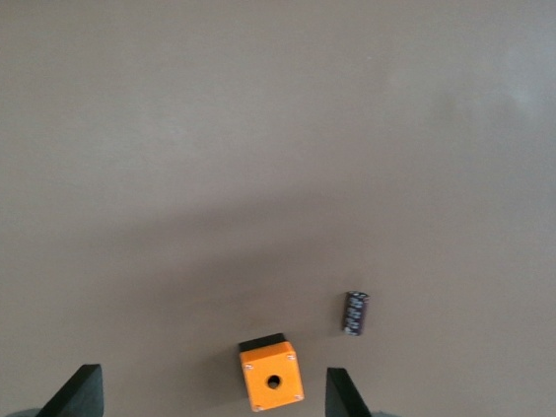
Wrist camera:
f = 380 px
the capacitor @ column 355, row 308 forward offset from the gripper tips along the gripper's axis: 0.390 m
sideways offset of the capacitor @ column 355, row 308 from fingertips: 0.180 m to the right
